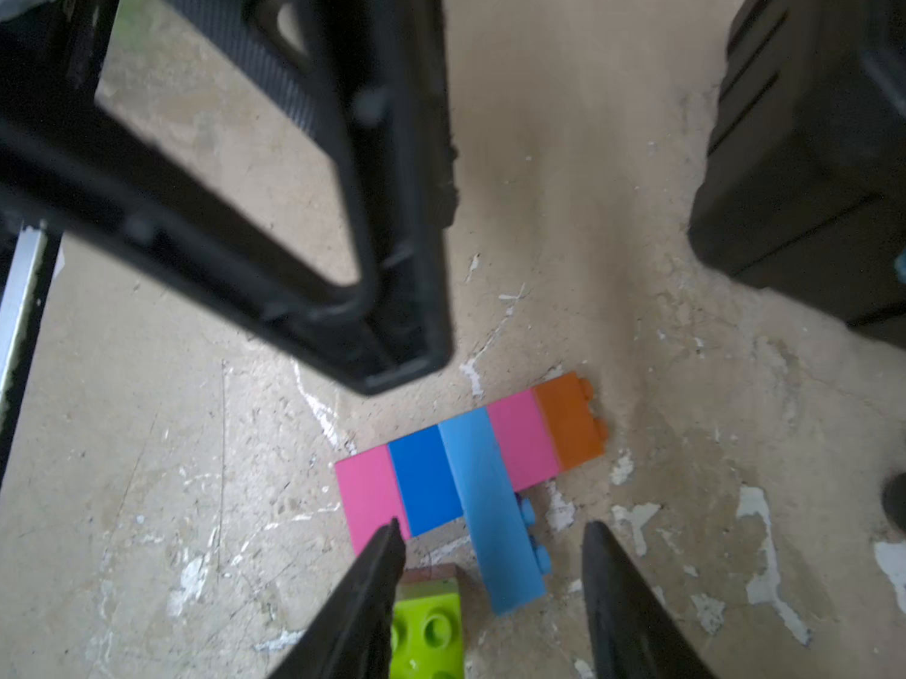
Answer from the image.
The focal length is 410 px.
Not the length, the width: how wide is the lego near (428, 493)? Reply in plain English.
Probably around 1.9 centimeters.

